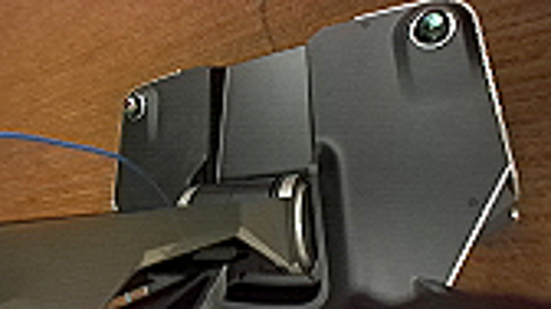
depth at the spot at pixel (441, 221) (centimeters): 36.6
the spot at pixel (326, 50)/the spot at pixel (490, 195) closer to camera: spot at pixel (490, 195)
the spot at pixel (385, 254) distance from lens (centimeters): 38.8
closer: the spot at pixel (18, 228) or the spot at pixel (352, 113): spot at pixel (18, 228)
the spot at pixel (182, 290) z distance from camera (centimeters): 13.3
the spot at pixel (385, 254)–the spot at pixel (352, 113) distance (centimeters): 19.5
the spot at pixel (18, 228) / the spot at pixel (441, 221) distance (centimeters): 40.0
